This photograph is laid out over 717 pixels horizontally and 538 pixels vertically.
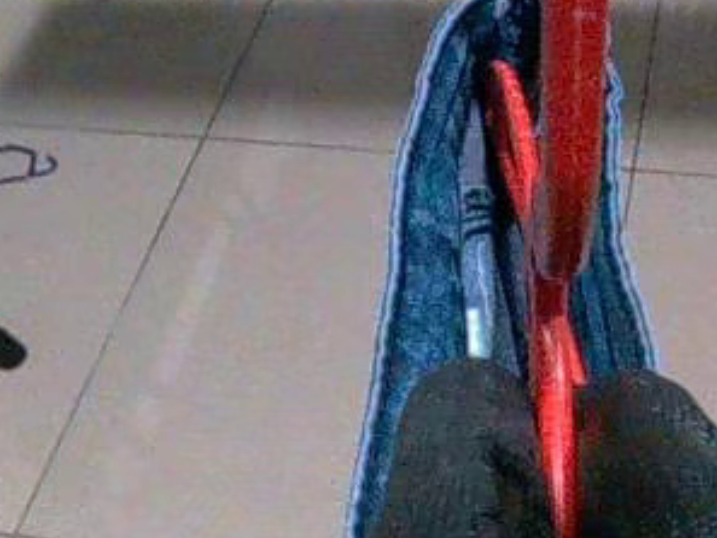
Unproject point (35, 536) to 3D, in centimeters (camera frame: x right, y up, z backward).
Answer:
(-31.7, -26.7, -100.4)

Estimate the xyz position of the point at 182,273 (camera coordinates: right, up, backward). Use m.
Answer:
(-0.194, -0.007, -1.144)

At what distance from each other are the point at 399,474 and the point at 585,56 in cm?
3.3

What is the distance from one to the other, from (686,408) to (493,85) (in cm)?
8.2

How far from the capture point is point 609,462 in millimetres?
73

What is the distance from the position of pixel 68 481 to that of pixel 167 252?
283 mm

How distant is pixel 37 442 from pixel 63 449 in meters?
0.033

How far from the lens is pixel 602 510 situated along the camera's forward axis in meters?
0.069

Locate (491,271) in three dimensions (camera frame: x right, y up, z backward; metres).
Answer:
(0.018, 0.000, -0.134)

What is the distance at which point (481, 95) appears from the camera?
15.3cm

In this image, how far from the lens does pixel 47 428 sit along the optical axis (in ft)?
3.509

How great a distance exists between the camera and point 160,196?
1.218m

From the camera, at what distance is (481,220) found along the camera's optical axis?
0.461ft

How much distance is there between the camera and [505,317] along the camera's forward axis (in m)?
0.130

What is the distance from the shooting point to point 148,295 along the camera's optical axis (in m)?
1.137

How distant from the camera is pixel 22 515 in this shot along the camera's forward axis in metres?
1.020

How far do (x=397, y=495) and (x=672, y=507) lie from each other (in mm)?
19

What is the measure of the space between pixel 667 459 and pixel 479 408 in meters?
0.015
